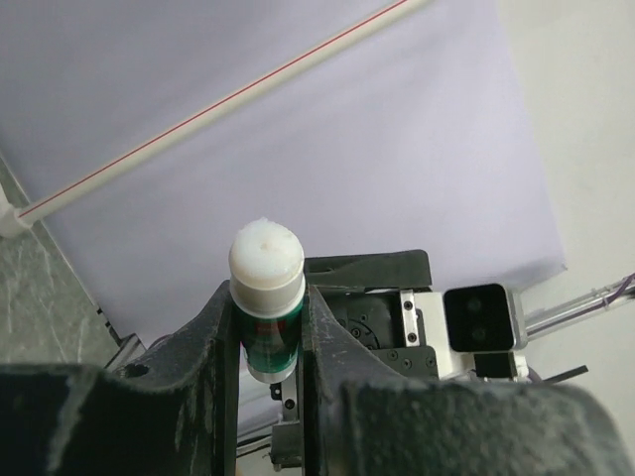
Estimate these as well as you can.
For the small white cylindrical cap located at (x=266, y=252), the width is 1.7 centimeters.
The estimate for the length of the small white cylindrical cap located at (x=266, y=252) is 2.4 centimeters.
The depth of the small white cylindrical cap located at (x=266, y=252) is 9.6 centimeters.
